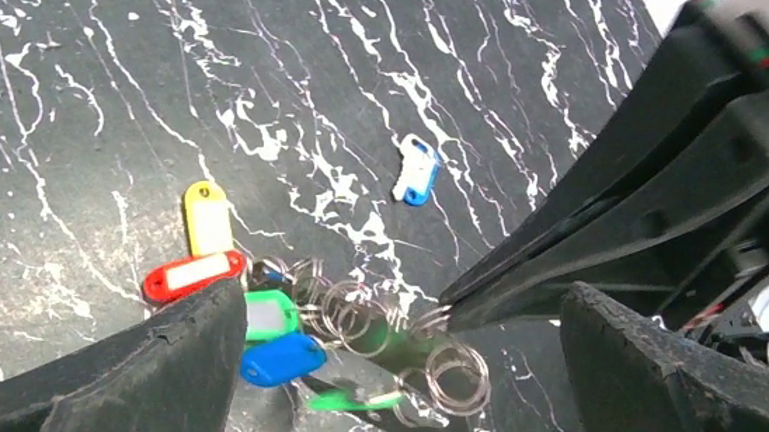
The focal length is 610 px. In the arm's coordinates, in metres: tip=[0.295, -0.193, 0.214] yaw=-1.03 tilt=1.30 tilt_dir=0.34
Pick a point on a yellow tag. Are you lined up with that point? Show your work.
Yellow tag: pixel (208, 208)
Going straight down, the gripper lands at: (168, 362)
Error right in the picture ~ 0.009 m
Error up in the picture ~ 0.082 m
Picture right, in the arm's axes = (cos(yaw), sin(yaw)) = (cos(-1.03), sin(-1.03)) = (0.515, -0.857)
Picture up, in the arm's axes = (-sin(yaw), cos(yaw)) = (0.857, 0.515)
Move = error right * picture right + error up * picture up = 0.009 * (0.515, -0.857) + 0.082 * (0.857, 0.515) = (0.075, 0.035) m
New position = tip + move = (0.295, -0.193) + (0.075, 0.035) = (0.370, -0.158) m
Distance to move = sqrt(0.075**2 + 0.035**2) = 0.083 m
Lined up (within 0.02 m)? 0.083 >= 0.02, so no
